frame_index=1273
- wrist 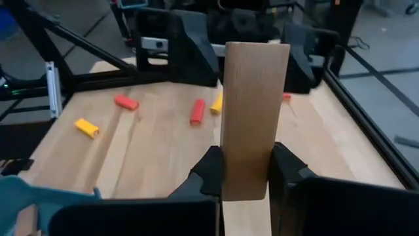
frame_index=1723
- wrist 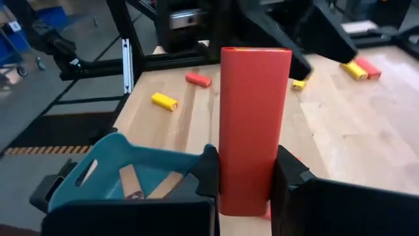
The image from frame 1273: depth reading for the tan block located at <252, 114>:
90mm
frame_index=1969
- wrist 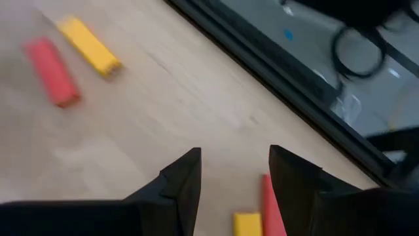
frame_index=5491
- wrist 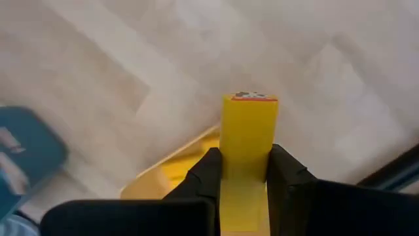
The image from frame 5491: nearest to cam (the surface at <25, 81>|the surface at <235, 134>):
the surface at <235, 134>
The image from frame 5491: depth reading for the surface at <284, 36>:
228mm
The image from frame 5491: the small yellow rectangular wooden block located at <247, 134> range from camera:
93mm
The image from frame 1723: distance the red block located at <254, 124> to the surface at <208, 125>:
356mm
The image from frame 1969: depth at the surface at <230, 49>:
237mm
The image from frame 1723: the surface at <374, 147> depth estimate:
345mm
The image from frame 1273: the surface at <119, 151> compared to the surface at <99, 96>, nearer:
the surface at <119, 151>
